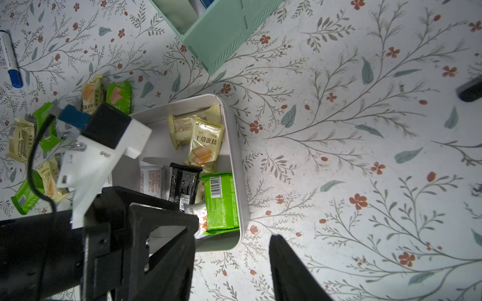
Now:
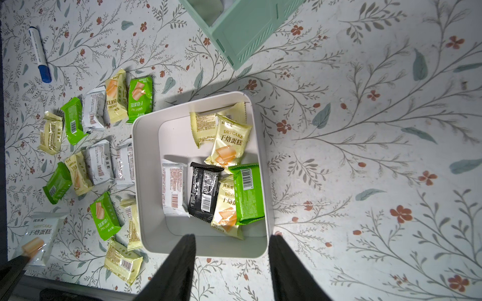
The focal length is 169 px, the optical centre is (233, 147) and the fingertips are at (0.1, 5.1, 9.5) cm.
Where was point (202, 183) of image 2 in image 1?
[180, 183]
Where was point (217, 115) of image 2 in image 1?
[192, 116]
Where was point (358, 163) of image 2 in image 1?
[321, 158]
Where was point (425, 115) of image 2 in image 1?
[373, 113]
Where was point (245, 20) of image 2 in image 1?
[215, 30]
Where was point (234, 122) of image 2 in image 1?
[208, 123]
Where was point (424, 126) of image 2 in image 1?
[373, 123]
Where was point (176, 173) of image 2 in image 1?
[155, 175]
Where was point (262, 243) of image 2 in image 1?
[236, 237]
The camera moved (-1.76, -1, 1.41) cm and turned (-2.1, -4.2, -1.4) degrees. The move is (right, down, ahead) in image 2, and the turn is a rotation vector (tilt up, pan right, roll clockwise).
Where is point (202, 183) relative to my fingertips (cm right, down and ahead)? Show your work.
In image 1: (180, 183)
Lens distortion: small
With the camera's turn undone = (180, 183) rotated by (2.1, 4.2, 1.4) degrees = (193, 175)
Shift in x = 193 - 202 = -9 px, too small to triangulate
Depth by eye ≈ 25.3 cm
Right of the camera ≈ -4.7 cm
Down from the camera ≈ 5.1 cm
Offset = (right, down, depth) - fingertips = (-4.7, 5.1, 25.3) - (0.1, 5.1, 9.5) = (-4.8, 0.0, 15.8) cm
If I closed now, would that point be between the fingertips? no
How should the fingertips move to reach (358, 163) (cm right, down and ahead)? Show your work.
In image 1: (321, 158)
Lens distortion: small
With the camera's turn undone = (321, 158) rotated by (2.1, 4.2, 1.4) degrees = (337, 155)
Shift in x = 337 - 358 = -21 px
Pixels from centre = 337 - 233 = 104 px
Depth = (focal length · move right - pixels from centre · move ahead) / shift = (169 · (-1.76) - 104 · 1.41) / (-21) = (-297.44 - 146.64) / (-21) = -444.08 / (-21) = 21.1 cm
Right of the camera = (x - centre x) · depth / focal length = (358 - 233) · 21.1 / 169 = 15.6 cm
Down from the camera = (y - centre y) · depth / focal length = (163 - 147) · 21.1 / 169 = 2.0 cm
Offset = (right, down, depth) - fingertips = (15.6, 2.0, 21.1) - (0.1, 5.1, 9.5) = (15.5, -3.1, 11.6) cm
If I closed now, would that point be between the fingertips? no
